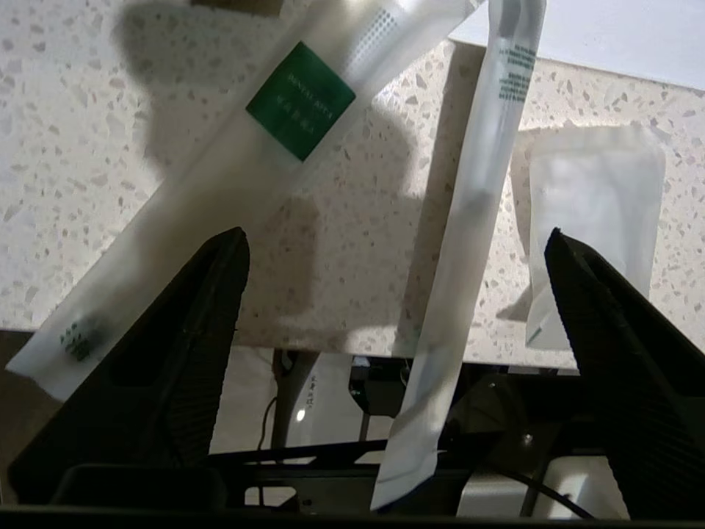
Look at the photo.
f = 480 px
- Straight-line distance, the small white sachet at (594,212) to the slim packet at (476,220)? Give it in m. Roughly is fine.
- About 0.05m
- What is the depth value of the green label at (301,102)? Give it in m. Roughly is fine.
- About 0.15m
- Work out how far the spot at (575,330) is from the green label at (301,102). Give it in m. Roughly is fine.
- About 0.11m
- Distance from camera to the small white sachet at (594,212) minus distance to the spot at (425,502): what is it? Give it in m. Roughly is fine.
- About -0.16m
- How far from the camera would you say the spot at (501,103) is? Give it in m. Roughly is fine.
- About 0.15m
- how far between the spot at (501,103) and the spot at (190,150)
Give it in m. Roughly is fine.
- About 0.11m
